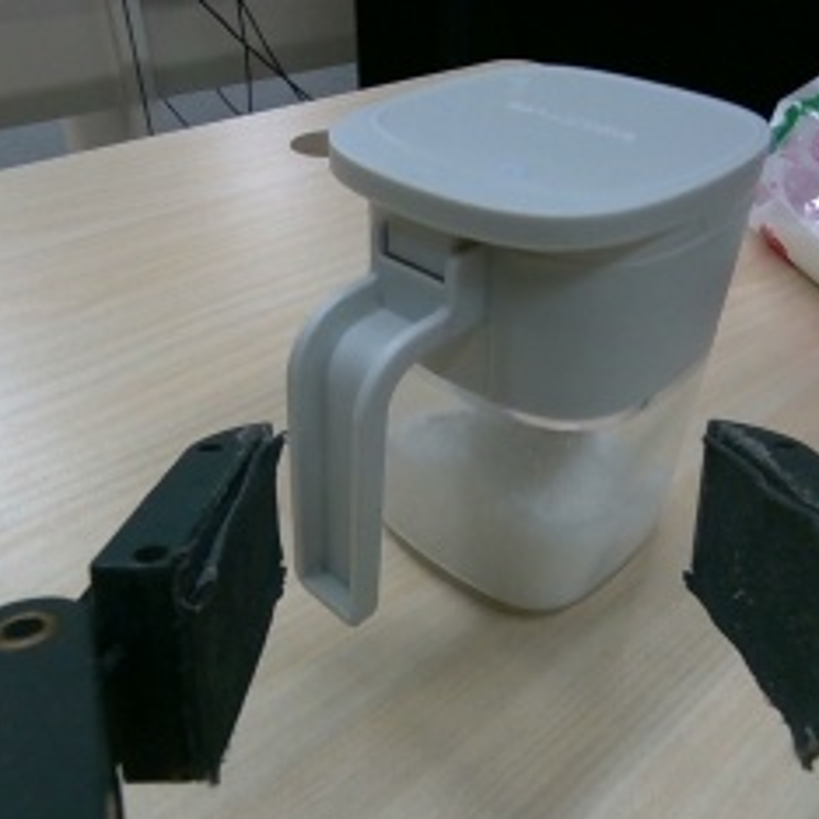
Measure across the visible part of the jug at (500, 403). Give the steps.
Real size ≈ 13.1 cm
Endpoints: (469, 585), (560, 68)
Apparent size = √((560 - 469)² + (585 - 68)²) = 525 px
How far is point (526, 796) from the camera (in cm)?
15.7
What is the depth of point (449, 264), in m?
0.14
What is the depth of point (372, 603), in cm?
16.6
